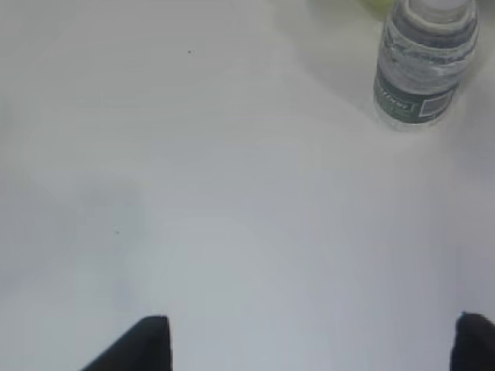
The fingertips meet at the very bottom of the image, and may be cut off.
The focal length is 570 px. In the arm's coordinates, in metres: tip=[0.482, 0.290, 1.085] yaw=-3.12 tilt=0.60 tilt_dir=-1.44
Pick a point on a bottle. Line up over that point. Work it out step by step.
Bottle: pixel (429, 34)
Going straight down, the gripper lands at: (334, 344)
Error right in the image ≈ 0.057 m
Error up in the image ≈ 0.173 m
Image right, in the arm's axes = (cos(yaw), sin(yaw)) = (cos(-3.12), sin(-3.12)) = (-1.000, -0.022)
Image up, in the arm's axes = (-sin(yaw), cos(yaw)) = (0.022, -1.000)
Move = error right × image right + error up × image up = 0.057 × (-1.000, -0.022) + 0.173 × (0.022, -1.000) = (-0.053, -0.174) m
New position = tip + move = (0.482, 0.290) + (-0.053, -0.174) = (0.429, 0.116) m
Distance to move = √((-0.053)² + (-0.174)²) = 0.182 m
Lined up to begin with (within 0.02 m)? 0.182 ≥ 0.02, so no
